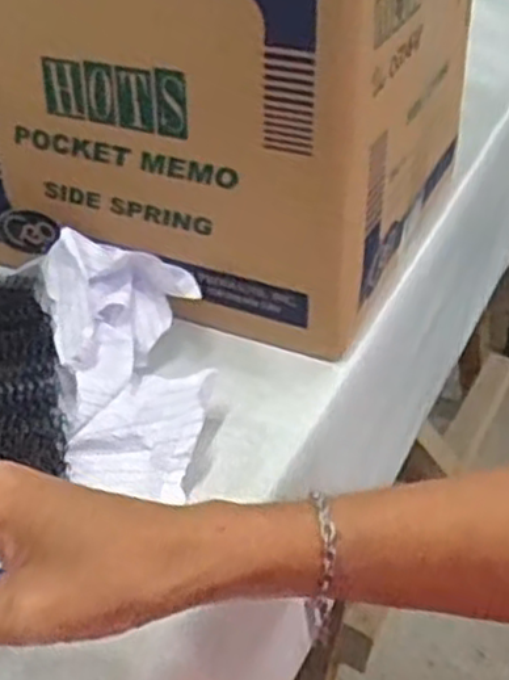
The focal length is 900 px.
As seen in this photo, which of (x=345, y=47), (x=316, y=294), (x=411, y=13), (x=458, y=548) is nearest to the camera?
(x=458, y=548)

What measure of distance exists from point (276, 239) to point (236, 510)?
0.20 metres

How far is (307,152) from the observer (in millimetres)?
494

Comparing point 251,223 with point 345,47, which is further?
point 251,223

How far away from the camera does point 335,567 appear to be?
1.227ft

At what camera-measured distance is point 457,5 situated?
60.8 centimetres

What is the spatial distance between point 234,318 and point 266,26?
0.666 feet

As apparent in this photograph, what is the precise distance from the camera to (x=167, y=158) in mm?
533

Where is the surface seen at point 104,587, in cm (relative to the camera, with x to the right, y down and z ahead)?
(-5.7, 9.1, 34.8)

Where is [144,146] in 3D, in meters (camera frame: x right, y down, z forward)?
(-0.067, -0.118, 0.535)

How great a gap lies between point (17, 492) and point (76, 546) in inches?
1.19

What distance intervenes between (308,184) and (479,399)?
982mm

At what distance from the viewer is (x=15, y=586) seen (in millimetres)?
344

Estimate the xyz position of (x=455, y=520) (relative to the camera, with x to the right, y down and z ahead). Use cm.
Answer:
(8.1, 7.2, 38.7)

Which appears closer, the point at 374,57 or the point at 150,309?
the point at 374,57

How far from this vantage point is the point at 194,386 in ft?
1.73

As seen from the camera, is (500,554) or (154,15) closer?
(500,554)

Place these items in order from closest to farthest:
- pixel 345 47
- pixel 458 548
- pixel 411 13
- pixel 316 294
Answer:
pixel 458 548 → pixel 345 47 → pixel 411 13 → pixel 316 294

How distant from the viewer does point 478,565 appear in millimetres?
386

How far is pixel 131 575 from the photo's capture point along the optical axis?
13.84 inches

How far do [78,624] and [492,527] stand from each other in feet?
0.56

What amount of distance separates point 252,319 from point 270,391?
0.05m

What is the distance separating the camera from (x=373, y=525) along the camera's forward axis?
1.254 ft
